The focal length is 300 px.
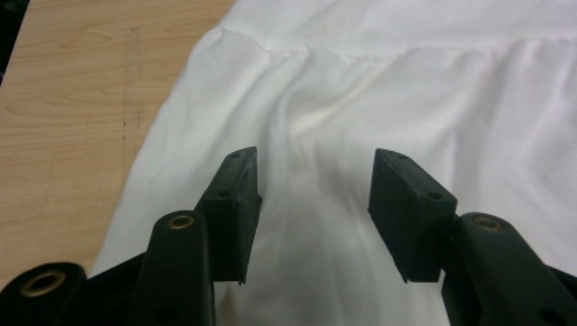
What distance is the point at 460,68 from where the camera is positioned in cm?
18.0

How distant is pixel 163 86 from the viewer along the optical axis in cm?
17.8

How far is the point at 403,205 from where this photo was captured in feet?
0.265

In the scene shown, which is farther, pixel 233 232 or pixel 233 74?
pixel 233 74

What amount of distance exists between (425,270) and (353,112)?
105 mm

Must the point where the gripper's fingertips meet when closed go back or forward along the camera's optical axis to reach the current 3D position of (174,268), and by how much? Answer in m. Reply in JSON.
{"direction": "back", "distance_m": 0.058}

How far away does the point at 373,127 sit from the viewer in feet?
0.526

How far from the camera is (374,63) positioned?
0.602 ft

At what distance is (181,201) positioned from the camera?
0.139 meters

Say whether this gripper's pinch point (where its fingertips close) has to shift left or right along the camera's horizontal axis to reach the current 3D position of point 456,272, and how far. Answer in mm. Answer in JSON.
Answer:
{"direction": "right", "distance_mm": 29}

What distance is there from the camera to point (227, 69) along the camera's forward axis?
18.4 centimetres

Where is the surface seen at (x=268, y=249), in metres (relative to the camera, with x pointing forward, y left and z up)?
(0.130, 0.009, -0.038)

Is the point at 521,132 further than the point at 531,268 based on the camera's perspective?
Yes

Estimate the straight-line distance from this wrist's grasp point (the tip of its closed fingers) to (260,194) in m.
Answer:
0.038

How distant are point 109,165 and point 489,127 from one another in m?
0.202

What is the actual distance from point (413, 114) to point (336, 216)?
0.245 ft

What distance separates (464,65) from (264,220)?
154 mm

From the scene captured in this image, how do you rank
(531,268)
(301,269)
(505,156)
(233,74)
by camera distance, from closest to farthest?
(531,268) → (301,269) → (505,156) → (233,74)

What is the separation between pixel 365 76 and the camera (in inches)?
7.00

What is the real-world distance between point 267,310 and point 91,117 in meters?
0.143

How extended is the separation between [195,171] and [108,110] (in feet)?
0.231

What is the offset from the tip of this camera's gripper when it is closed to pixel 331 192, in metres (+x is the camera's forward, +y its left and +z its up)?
(0.029, -0.011, -0.007)

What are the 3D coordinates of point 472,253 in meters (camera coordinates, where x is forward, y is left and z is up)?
(0.061, -0.038, -0.019)

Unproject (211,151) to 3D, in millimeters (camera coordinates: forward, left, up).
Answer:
(155, 40, 6)

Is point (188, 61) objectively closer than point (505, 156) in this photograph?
No

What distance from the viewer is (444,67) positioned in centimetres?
18.0

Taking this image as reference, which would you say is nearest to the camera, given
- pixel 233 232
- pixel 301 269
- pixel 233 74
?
pixel 233 232
